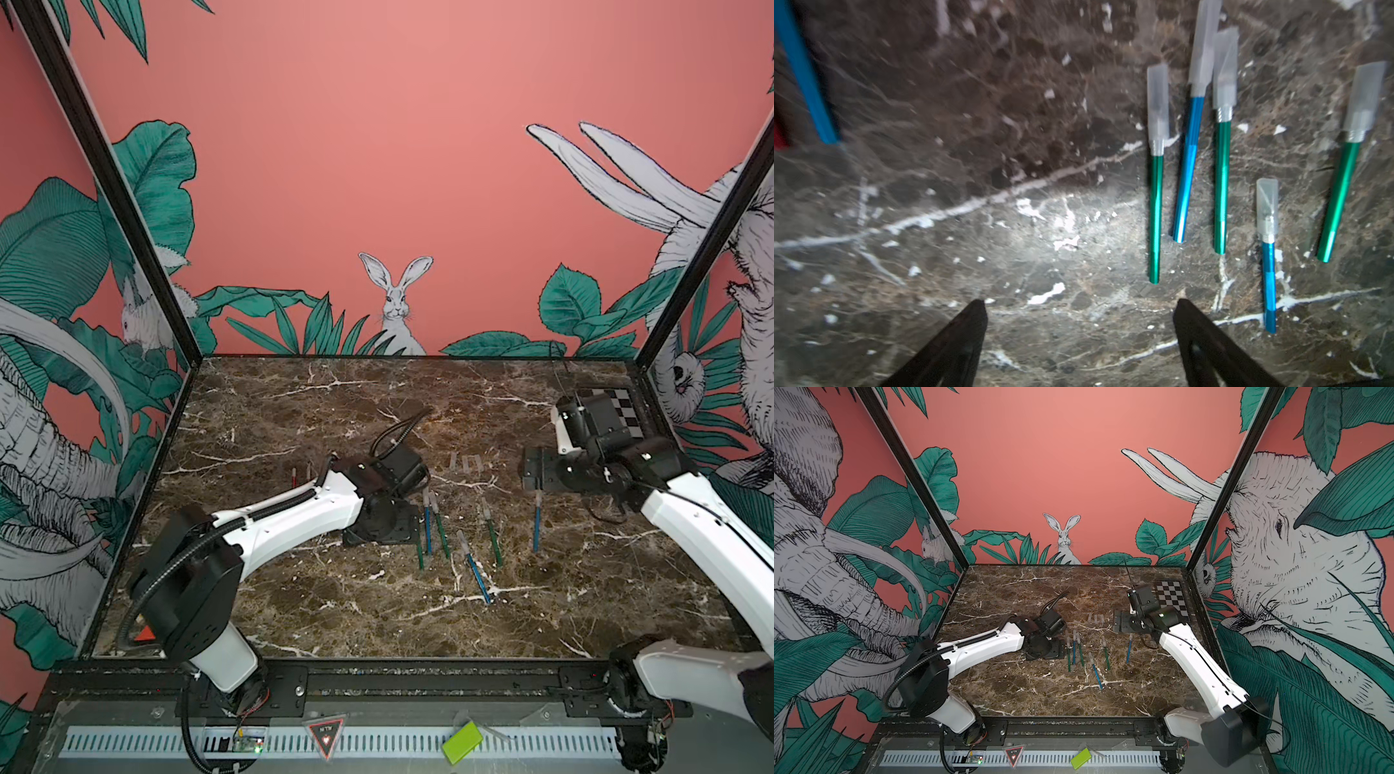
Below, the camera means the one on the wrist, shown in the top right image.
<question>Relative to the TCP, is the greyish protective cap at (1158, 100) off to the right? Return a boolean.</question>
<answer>True</answer>
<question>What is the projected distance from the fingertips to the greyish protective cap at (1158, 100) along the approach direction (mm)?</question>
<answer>76mm</answer>
